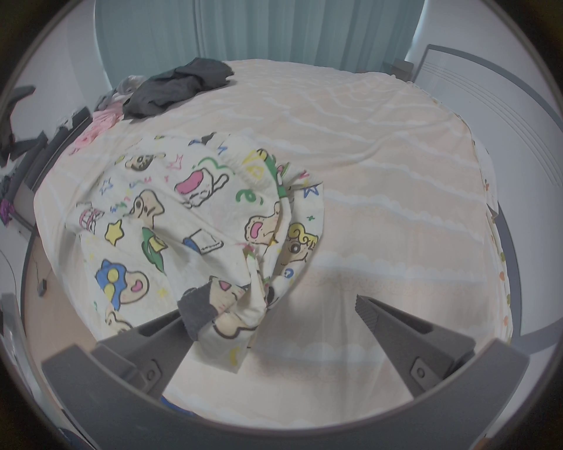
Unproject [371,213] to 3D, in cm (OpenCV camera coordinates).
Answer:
(10.1, -1.3, 15.4)

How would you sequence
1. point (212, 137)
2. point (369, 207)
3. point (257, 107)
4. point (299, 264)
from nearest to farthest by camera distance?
point (299, 264) → point (212, 137) → point (369, 207) → point (257, 107)

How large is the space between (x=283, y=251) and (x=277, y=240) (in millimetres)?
30

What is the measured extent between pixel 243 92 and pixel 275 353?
1.676 ft

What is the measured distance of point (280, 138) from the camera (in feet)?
0.683

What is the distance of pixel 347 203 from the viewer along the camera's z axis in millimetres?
161

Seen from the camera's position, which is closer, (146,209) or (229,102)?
(146,209)

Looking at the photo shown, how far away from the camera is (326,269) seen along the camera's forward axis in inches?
4.92

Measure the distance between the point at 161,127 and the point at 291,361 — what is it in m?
0.430

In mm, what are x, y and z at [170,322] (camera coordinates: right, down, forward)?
(-52, 46, 54)

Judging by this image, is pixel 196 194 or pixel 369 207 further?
pixel 369 207

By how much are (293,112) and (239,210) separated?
9.74 inches

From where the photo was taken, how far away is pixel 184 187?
11.4 cm

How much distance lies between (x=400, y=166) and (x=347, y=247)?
0.174 m

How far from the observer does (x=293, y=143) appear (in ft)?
0.671

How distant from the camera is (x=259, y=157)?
0.113 m

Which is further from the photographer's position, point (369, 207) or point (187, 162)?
point (369, 207)

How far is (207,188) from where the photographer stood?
4.31 inches

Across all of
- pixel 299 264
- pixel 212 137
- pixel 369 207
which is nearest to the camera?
pixel 299 264

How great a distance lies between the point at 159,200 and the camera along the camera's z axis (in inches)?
4.47

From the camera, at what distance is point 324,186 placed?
171mm

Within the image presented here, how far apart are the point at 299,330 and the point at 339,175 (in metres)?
0.174

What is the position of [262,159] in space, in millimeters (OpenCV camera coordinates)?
(-14, -51, 113)
